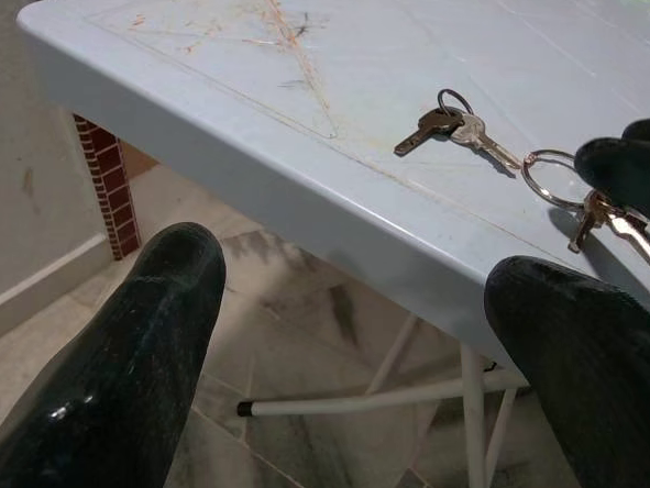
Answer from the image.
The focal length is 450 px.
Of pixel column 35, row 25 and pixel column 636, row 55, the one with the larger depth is pixel column 636, row 55.
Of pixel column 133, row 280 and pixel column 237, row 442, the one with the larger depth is pixel column 237, row 442.
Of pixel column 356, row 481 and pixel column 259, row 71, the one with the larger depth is pixel column 356, row 481.
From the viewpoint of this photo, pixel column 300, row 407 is 31.1in away.
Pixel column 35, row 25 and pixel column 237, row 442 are 28.8in apart.
